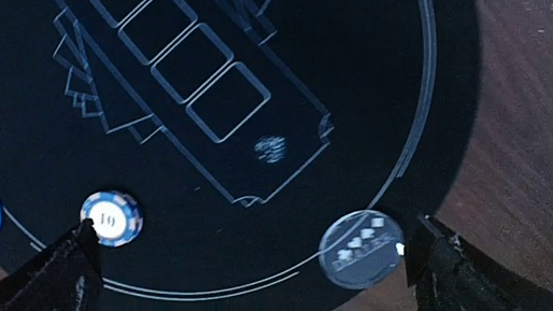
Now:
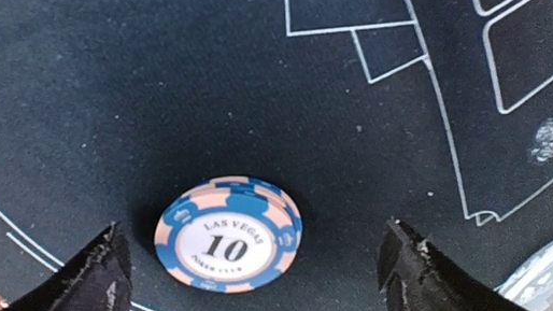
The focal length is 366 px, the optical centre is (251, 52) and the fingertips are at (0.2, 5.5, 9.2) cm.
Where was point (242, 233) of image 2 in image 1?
[111, 212]
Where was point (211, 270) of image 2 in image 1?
[105, 232]
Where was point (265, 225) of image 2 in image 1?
[117, 206]
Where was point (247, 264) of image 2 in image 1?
[118, 227]
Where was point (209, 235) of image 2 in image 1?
[99, 213]
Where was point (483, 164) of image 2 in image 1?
[224, 169]
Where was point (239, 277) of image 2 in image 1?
[117, 235]
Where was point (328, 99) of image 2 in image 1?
[129, 152]
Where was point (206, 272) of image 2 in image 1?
[104, 234]
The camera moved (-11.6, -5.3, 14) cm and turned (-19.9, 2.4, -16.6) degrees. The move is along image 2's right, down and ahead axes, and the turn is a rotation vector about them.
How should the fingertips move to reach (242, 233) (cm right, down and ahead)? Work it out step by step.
Match in image 1: (111, 212)
Lens distortion: noticeable, but triangulation still works here
With the camera's turn undone = (111, 212) rotated by (19.9, -2.4, 16.6) degrees = (83, 34)
Disparity in y = 34 − 233 = -199 px
Pixels from centre = 34 − 52 = -18 px
Depth = (focal length × move down − pixels from centre × move ahead) ÷ disparity = (366 × (-5.3) − (-18) × 14) ÷ (-199) = (-1939.8 − (-252)) ÷ (-199) = -1687.8 ÷ (-199) = 8.5 cm
Right of the camera ≈ -0.2 cm
Down from the camera ≈ 4.6 cm
Offset = (right, down, depth) − fingertips = (-0.2, 4.6, 8.5) − (0.2, 5.5, 9.2) = (-0.4, -0.9, -0.7) cm
Would closing now pinch that exact spot? maybe
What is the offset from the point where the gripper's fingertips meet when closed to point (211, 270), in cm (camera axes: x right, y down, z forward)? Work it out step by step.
Match in image 1: (105, 232)
Lens distortion: noticeable, but triangulation still works here
With the camera's turn undone = (105, 232) rotated by (19.9, -2.4, 16.6) degrees = (74, 49)
Disparity in y = 49 − 270 = -221 px
Pixels from centre = 49 − 52 = -3 px
Depth = (focal length × move down − pixels from centre × move ahead) ÷ disparity = (366 × (-5.3) − (-3) × 14) ÷ (-221) = (-1939.8 − (-42)) ÷ (-221) = -1897.8 ÷ (-221) = 8.6 cm
Right of the camera ≈ -1.1 cm
Down from the camera ≈ 5.9 cm
Offset = (right, down, depth) − fingertips = (-1.1, 5.9, 8.6) − (0.2, 5.5, 9.2) = (-1.3, 0.4, -0.6) cm
Would closing now pinch that exact spot? yes
